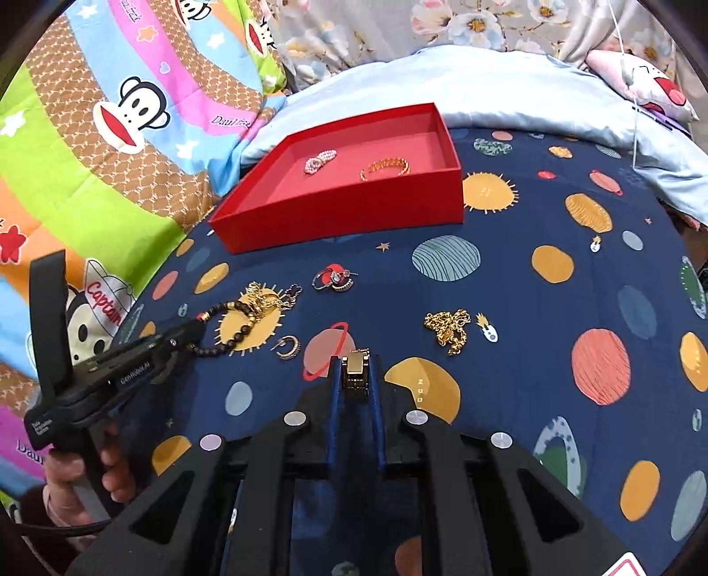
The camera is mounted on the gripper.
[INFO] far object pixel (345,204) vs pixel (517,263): pixel (345,204)
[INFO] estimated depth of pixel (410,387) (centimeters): 14.2
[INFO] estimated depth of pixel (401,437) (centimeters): 6.9
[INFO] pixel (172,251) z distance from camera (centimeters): 36.6
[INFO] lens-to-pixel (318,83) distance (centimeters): 76.4
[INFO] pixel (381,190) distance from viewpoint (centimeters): 19.3
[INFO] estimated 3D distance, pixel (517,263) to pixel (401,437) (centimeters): 15.5
